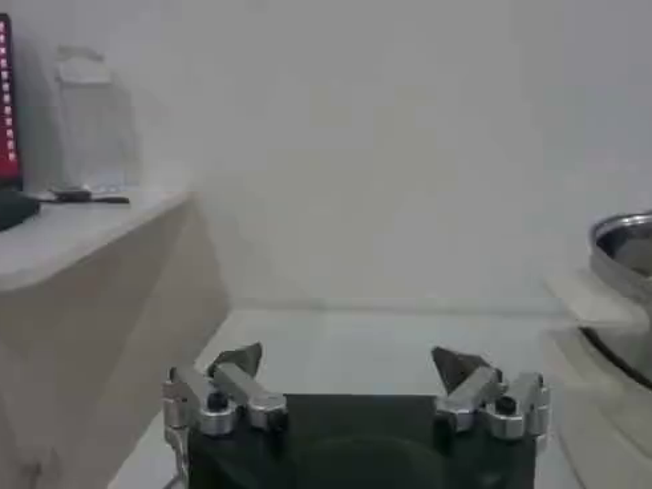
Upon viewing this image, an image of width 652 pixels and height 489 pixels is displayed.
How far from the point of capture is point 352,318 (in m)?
0.69

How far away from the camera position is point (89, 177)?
2.312 ft

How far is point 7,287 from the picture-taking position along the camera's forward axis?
1.252 ft

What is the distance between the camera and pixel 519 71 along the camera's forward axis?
0.58 m

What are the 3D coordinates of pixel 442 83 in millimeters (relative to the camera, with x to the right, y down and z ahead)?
(160, -221, 599)

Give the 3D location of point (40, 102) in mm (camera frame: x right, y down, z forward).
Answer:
(-452, -224, 691)

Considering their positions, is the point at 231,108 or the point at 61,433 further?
the point at 61,433

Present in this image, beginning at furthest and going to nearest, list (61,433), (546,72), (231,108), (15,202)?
(61,433), (231,108), (546,72), (15,202)

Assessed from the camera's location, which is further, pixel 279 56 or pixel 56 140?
pixel 56 140

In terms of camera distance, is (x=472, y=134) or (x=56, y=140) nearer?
(x=472, y=134)

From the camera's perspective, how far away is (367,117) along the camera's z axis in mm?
628

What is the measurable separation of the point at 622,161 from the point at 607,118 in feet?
0.21

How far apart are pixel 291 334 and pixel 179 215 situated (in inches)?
10.45

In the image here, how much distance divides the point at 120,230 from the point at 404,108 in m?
0.41

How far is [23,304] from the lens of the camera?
0.81 meters

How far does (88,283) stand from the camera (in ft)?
2.56

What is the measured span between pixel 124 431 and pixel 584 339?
85.5 centimetres

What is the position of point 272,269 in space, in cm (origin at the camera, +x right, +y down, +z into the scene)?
(-8.7, 4.1, 72.5)

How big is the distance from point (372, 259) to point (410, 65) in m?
0.29

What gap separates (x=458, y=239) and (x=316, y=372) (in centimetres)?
29.3

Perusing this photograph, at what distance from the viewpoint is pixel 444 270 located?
684 millimetres

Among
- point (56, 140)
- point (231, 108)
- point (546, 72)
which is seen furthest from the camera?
point (56, 140)

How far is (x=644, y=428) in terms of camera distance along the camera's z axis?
1.025 feet
